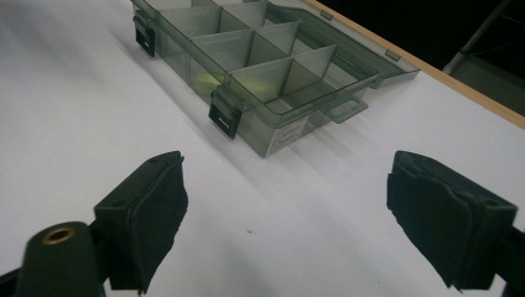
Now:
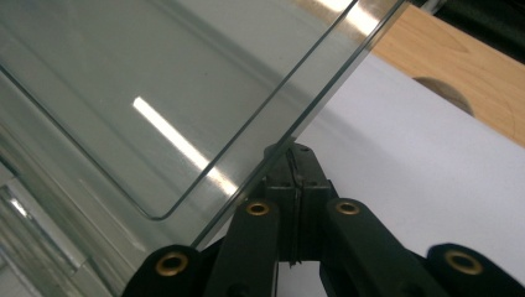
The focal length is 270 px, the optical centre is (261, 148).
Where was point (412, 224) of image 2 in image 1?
[440, 113]
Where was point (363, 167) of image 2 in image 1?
[418, 95]
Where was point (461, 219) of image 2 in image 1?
[458, 116]
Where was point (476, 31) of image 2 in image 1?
hidden
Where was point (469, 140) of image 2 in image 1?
[458, 99]
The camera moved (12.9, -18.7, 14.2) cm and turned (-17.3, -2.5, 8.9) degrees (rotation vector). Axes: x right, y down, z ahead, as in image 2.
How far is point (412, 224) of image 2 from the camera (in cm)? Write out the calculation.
In image 1: (440, 113)
Lens distortion: small
Without the rotation = (440, 113) rotated by (17.3, 2.5, -8.9) degrees = (463, -12)
Disparity in y = -12 - 224 = -236 px
Pixels from centre = -12 - 148 = -160 px
Depth = (focal length * move down - pixels from centre * move ahead) / disparity = (270 * (-18.7) - (-160) * 14.2) / (-236) = (-5049 - (-2272)) / (-236) = -2777 / (-236) = 11.8 cm
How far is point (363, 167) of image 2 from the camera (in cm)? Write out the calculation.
In image 1: (418, 95)
Lens distortion: small
Without the rotation = (418, 95) rotated by (17.3, 2.5, -8.9) degrees = (438, -31)
Disparity in y = -31 - 167 = -198 px
Pixels from centre = -31 - 148 = -179 px
Depth = (focal length * move down - pixels from centre * move ahead) / disparity = (270 * (-18.7) - (-179) * 14.2) / (-198) = (-5049 - (-2541.8)) / (-198) = -2507.2 / (-198) = 12.7 cm
